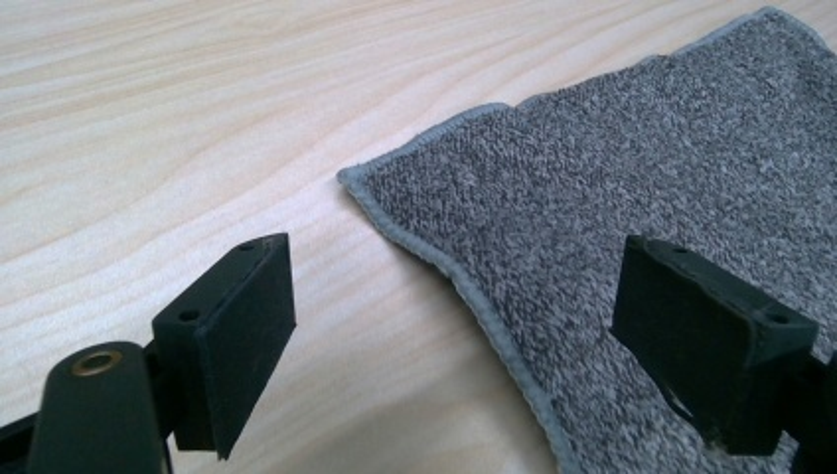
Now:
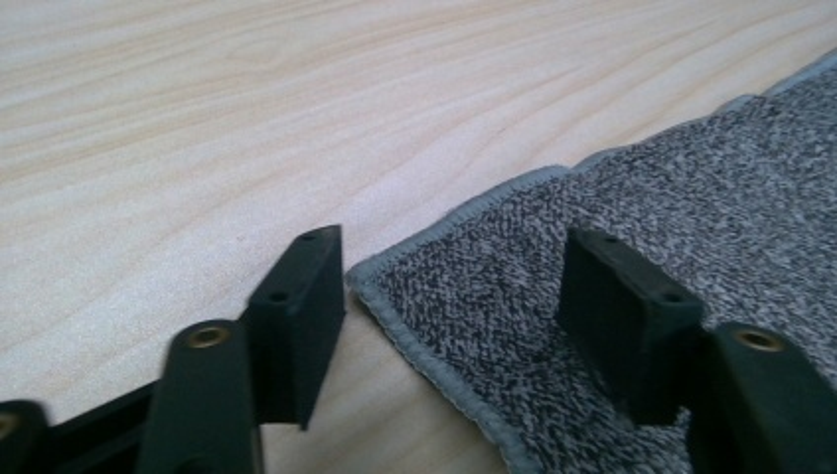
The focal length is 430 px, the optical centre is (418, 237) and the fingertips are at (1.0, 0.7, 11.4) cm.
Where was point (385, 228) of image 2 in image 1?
[367, 146]
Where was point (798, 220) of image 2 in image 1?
[686, 144]
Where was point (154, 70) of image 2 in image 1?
[179, 33]
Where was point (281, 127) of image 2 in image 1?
[281, 76]
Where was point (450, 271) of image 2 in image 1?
[416, 173]
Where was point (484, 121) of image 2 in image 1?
[444, 73]
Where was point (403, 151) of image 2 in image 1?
[380, 94]
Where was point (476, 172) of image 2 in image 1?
[438, 109]
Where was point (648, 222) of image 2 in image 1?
[567, 140]
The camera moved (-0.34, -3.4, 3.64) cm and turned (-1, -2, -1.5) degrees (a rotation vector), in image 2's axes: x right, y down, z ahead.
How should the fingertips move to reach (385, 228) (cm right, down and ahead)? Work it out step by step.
Match in image 1: (367, 146)
Lens distortion: small
Without the rotation = (367, 146) rotated by (1, 2, 1.5) degrees = (384, 137)
Parallax in y = 137 − 228 = -91 px
Pixels from centre = 137 − 237 = -100 px
Depth = (focal length × move down − pixels from centre × move ahead) / parallax = (430 × (-3.4) − (-100) × 3.64) / (-91) = (-1462 − (-364)) / (-91) = -1098 / (-91) = 12.1 cm
Right of the camera = (x − centre x) × depth / focal length = (385 − 418) × 12.1 / 430 = -0.9 cm
Down from the camera = (y − centre y) × depth / focal length = (228 − 237) × 12.1 / 430 = -0.3 cm
Offset = (right, down, depth) − fingertips = (-0.9, -0.3, 12.1) − (1.0, 0.7, 11.4) = (-1.9, -1.0, 0.7) cm
Is that point where the fingertips would close? maybe
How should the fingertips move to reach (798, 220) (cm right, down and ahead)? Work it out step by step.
Match in image 1: (686, 144)
Lens distortion: small
Without the rotation = (686, 144) rotated by (1, 2, 1.5) degrees = (711, 141)
Parallax in x = 711 − 798 = -87 px
Pixels from centre = 711 − 418 = 293 px
Depth = (focal length × move right − pixels from centre × move ahead) / parallax = (430 × (-0.34) − 293 × 3.64) / (-87) = (-146.2 − 1066.52) / (-87) = -1212.72 / (-87) = 13.9 cm
Right of the camera = (x − centre x) × depth / focal length = (798 − 418) × 13.9 / 430 = 12.3 cm
Down from the camera = (y − centre y) × depth / focal length = (220 − 237) × 13.9 / 430 = -0.5 cm
Offset = (right, down, depth) − fingertips = (12.3, -0.5, 13.9) − (1.0, 0.7, 11.4) = (11.3, -1.2, 2.5) cm
Is that point where the fingertips would close? no
